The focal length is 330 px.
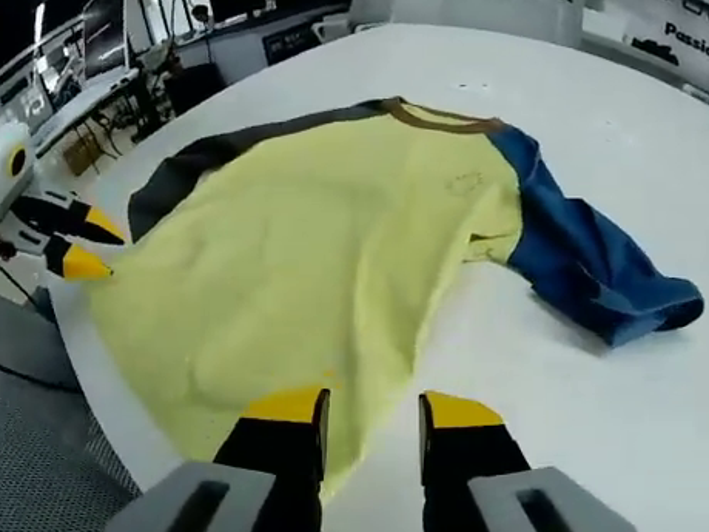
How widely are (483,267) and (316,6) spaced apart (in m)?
2.618

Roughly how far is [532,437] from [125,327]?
0.287m

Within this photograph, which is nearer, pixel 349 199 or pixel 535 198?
pixel 535 198

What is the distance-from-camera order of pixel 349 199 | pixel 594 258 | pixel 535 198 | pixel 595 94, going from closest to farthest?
pixel 594 258 < pixel 535 198 < pixel 349 199 < pixel 595 94

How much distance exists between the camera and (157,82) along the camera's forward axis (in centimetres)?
313.6

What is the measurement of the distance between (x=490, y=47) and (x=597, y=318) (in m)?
0.740

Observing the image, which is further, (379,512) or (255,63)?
(255,63)

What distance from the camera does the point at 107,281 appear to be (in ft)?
0.810

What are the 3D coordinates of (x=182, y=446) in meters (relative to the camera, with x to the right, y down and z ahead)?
(-0.101, 0.108, 0.151)

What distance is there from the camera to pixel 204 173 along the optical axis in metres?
0.334

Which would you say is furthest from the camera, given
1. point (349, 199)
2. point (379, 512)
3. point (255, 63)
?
point (255, 63)

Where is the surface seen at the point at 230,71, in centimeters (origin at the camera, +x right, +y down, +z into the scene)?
(-93.3, -140.6, 195.7)

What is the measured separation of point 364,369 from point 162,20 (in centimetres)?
657.6

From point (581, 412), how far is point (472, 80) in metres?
0.489

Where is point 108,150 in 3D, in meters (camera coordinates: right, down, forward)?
(-2.833, -1.250, 2.757)

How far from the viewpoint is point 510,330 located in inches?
6.91

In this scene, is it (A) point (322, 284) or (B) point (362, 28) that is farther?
(B) point (362, 28)

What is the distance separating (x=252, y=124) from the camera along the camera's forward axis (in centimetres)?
41.9

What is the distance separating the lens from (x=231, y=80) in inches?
79.78

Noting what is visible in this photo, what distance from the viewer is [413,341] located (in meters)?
0.176

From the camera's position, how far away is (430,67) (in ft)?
1.633

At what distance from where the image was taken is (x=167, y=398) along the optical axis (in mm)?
171

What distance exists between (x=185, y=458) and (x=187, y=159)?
1.005ft
